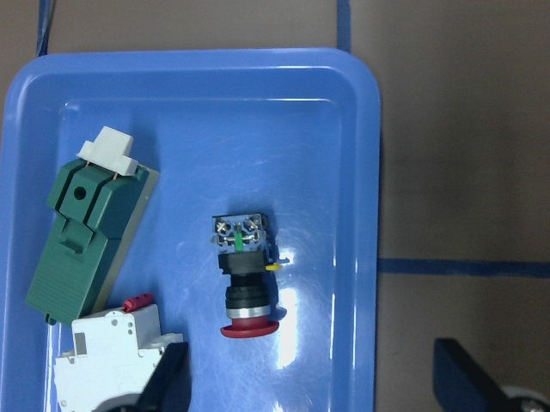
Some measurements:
**Question:** In the camera view, does sliding the green-and-white block seen at 87,231 away from the button seen at 242,275 mean moving it left or right?
**Answer:** Left.

**Question:** If this image were projected onto a thin screen and watched from in front of the screen, would the button seen at 242,275 appear to the left or right of the green-and-white block seen at 87,231?
**Answer:** Right.

